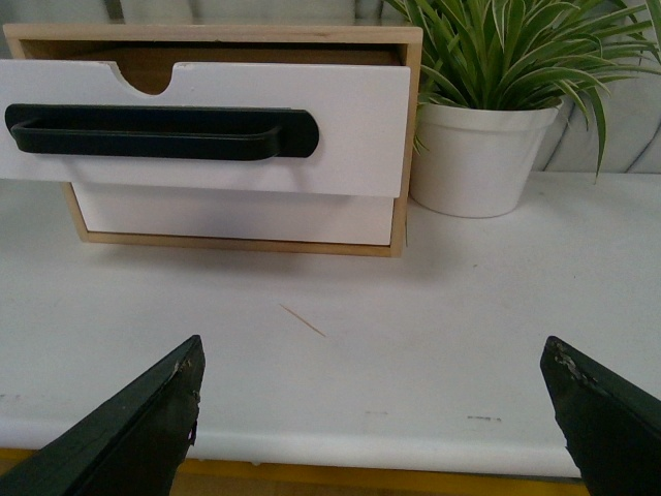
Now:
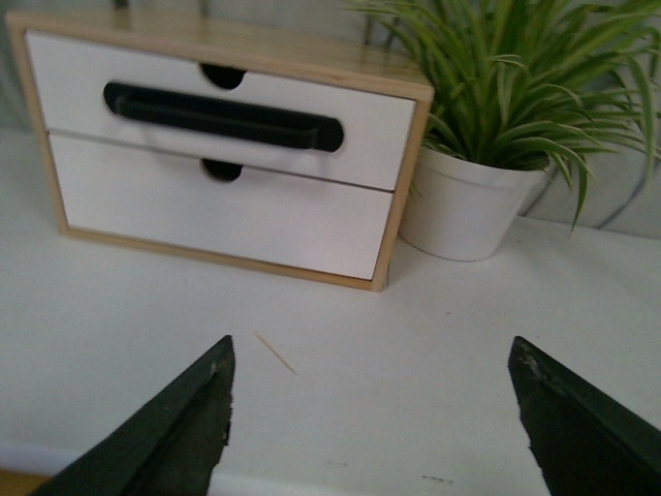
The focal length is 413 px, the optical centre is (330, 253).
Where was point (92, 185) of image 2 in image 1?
[106, 184]
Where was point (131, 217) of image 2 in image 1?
[147, 211]
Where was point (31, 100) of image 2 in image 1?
hidden
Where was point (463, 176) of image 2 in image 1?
[471, 125]
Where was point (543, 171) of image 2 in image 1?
[556, 108]
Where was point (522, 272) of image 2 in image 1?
[548, 221]
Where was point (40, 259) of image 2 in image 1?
[66, 263]
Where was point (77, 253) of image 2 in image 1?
[100, 254]
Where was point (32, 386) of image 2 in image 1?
[67, 373]
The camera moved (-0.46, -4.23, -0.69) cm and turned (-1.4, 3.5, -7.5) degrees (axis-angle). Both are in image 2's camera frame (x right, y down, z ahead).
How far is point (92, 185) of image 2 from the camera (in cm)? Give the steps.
Same point in image 1: (106, 184)
Lens distortion: small
Corrected for the turn = (106, 184) rotated by (1.4, -3.5, 7.5) degrees = (83, 139)
Disparity in y = 139 - 185 = -46 px
Pixels from centre = 139 - 253 = -114 px
Depth = (focal length * move down - pixels from centre * move ahead) / disparity = (413 * (-4.23) - (-114) * (-0.69)) / (-46) = (-1746.99 - 78.66) / (-46) = -1825.65 / (-46) = 39.7 cm
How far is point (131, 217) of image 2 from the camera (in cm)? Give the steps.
Same point in image 1: (147, 211)
Lens distortion: small
Corrected for the turn = (147, 211) rotated by (1.4, -3.5, 7.5) degrees = (123, 173)
Disparity in y = 173 - 217 = -44 px
Pixels from centre = 173 - 253 = -80 px
Depth = (focal length * move down - pixels from centre * move ahead) / disparity = (413 * (-4.23) - (-80) * (-0.69)) / (-44) = (-1746.99 - 55.2) / (-44) = -1802.19 / (-44) = 41.0 cm
